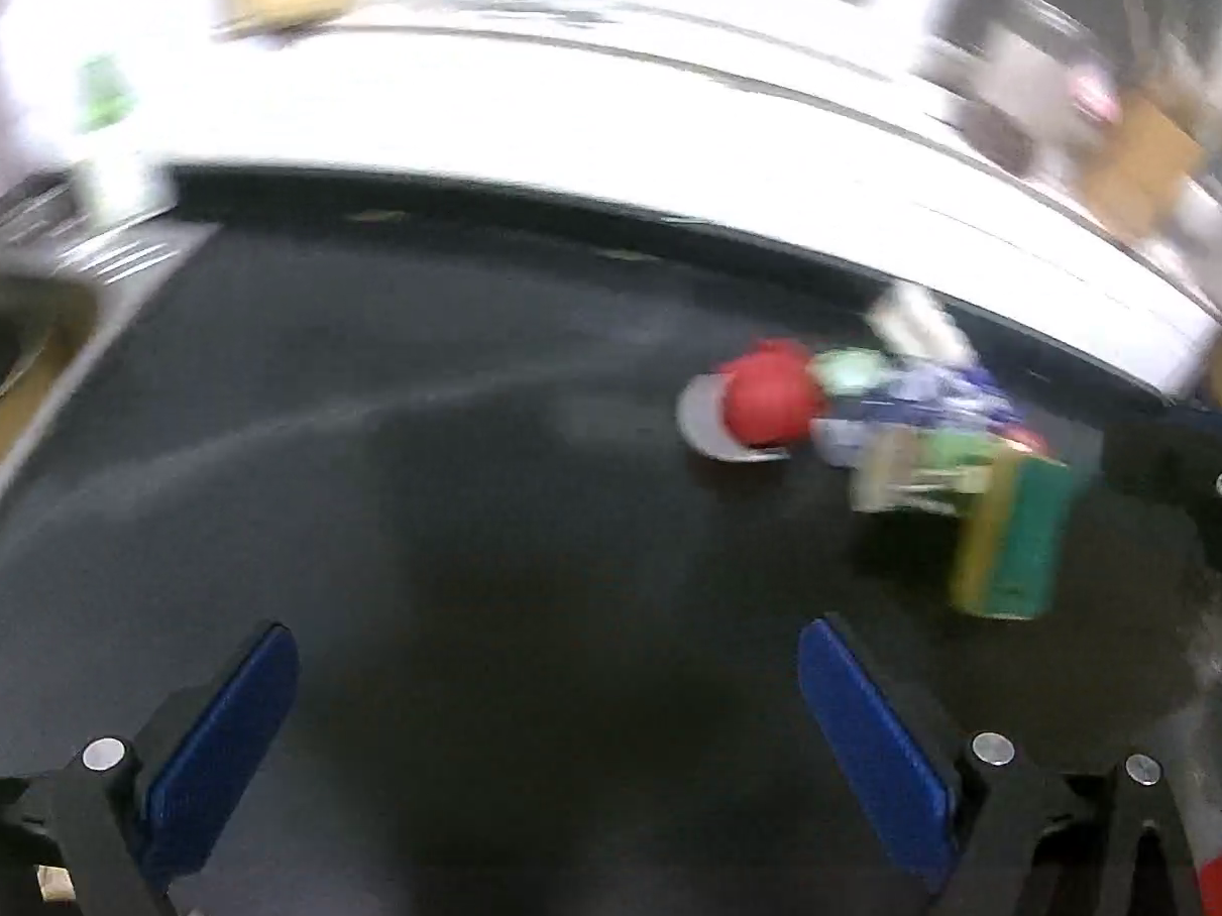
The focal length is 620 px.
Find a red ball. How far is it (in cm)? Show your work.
Location: (773, 394)
Edge pixels: (755, 348), (783, 446)
Size in the image = √((783 - 755)² + (446 - 348)²) = 102 px
Physical size ≈ 6.1 cm
Distance from the camera = focal length · physical size / size in the image = 620 · 6.1 / 102 = 37.1 cm
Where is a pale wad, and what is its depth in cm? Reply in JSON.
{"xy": [919, 324], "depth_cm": 43.4}
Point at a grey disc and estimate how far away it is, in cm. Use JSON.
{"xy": [702, 425], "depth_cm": 38.6}
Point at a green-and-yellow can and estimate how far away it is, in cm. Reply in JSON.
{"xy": [1015, 541], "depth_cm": 28.7}
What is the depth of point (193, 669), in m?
0.252
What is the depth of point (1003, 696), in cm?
28.0
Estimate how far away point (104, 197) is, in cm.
44.3
